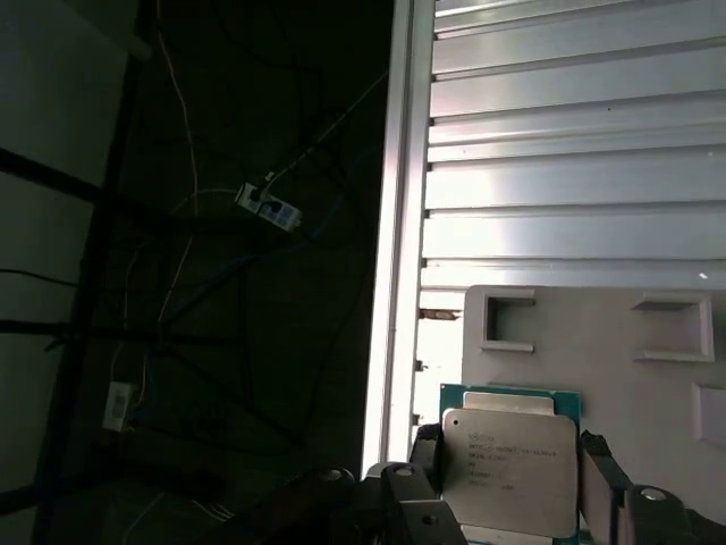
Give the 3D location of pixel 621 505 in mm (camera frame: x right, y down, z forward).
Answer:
(65, 56, 112)

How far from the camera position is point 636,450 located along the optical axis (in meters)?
0.28

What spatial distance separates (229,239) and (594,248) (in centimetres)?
124.2

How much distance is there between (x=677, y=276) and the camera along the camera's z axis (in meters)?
0.29

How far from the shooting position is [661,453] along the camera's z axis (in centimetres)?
27.1

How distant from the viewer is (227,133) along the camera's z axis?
58.51 inches

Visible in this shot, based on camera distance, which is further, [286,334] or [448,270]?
[286,334]

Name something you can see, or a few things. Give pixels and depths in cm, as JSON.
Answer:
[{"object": "cpu", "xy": [506, 468], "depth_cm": 14.6}]

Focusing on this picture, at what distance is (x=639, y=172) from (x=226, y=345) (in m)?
1.22

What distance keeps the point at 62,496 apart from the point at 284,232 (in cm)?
106.3

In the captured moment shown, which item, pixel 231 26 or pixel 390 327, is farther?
pixel 231 26

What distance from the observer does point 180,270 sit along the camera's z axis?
1455 mm

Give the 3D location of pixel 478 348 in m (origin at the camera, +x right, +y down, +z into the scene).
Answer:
(0.083, 0.048, 0.320)

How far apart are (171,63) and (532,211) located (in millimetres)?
1736

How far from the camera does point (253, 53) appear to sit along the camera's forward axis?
1511mm

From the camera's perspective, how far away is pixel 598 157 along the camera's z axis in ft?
1.04

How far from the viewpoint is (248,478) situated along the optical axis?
4.060 feet

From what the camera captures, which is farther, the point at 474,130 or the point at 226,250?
the point at 226,250
